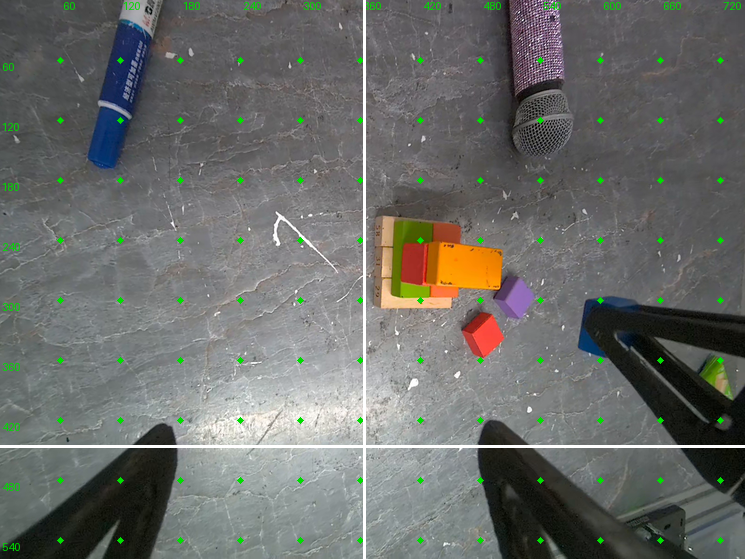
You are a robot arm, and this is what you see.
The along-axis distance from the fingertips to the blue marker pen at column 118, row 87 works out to 164 mm.
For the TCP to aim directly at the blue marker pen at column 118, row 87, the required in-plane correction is 131 mm to the left and 92 mm up.
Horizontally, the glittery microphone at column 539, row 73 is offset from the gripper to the right.
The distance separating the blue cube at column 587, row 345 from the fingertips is 181 mm.
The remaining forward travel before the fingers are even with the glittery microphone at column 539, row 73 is 271 mm.
